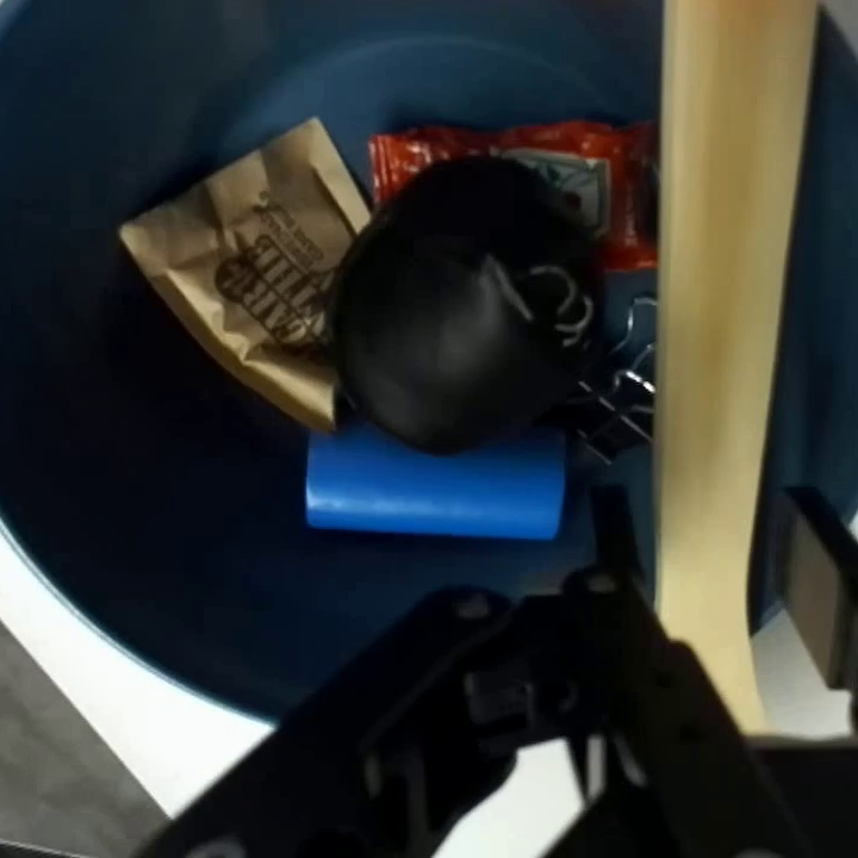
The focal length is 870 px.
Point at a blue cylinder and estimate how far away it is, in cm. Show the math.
Position in the image: (434, 486)
Opposite edges: (305, 480), (565, 486)
Apparent size = sqrt((565 - 305)^2 + (486 - 480)^2) = 260 px
Physical size: about 5.9 cm
Depth = focal length * physical size / apparent size = 870 * 5.9 / 260 = 19.7 cm
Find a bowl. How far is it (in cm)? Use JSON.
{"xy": [84, 476], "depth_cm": 17.2}
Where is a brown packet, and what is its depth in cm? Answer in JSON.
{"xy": [243, 268], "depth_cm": 18.7}
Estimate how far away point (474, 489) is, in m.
0.199
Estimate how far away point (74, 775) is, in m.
1.312
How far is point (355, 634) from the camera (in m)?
0.200
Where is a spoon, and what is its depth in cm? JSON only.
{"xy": [723, 310], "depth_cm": 14.4}
